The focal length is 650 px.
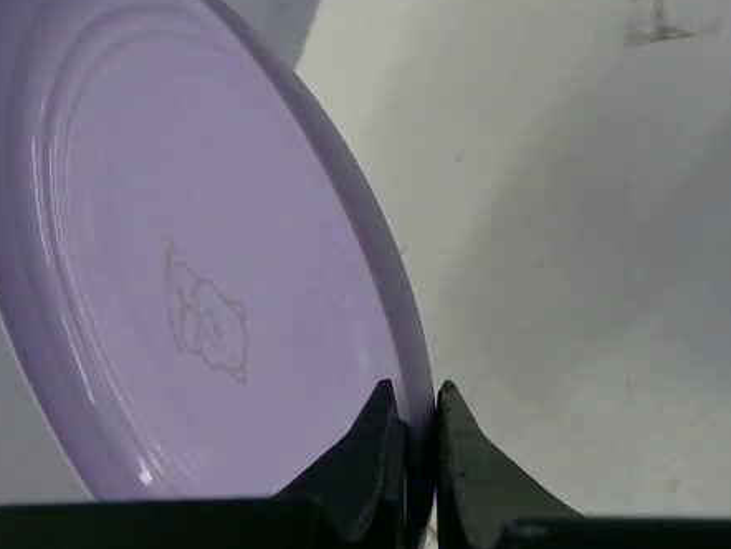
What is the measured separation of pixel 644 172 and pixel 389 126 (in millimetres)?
197

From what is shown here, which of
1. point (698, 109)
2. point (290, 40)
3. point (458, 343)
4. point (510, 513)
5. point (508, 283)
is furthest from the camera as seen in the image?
point (290, 40)

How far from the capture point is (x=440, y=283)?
40.7 centimetres

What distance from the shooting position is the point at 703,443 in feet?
0.897

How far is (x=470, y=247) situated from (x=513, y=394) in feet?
0.297

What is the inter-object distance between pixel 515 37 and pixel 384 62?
0.381ft

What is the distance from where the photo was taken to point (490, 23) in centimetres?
37.6

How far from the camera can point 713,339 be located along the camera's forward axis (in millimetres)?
271

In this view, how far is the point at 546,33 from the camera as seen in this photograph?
0.344 meters

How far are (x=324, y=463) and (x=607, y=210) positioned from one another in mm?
256

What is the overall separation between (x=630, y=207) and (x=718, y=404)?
0.325 ft

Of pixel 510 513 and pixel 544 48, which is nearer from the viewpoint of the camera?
pixel 510 513

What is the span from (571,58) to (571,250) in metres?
0.099

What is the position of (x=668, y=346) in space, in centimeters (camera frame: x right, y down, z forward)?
(14.0, 3.3, 28.7)

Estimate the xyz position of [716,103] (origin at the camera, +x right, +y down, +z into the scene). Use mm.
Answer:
(152, -75, 271)

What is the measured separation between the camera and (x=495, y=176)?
372 millimetres

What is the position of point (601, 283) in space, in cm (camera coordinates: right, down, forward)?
(11.8, 0.4, 31.6)

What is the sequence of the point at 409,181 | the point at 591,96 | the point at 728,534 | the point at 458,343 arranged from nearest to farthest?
the point at 728,534, the point at 591,96, the point at 458,343, the point at 409,181

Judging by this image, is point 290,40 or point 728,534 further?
point 290,40

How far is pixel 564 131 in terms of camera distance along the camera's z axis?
33.4 centimetres

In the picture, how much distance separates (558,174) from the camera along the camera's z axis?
0.338m

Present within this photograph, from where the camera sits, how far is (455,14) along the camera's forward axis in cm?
39.9

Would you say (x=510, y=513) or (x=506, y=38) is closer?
(x=510, y=513)
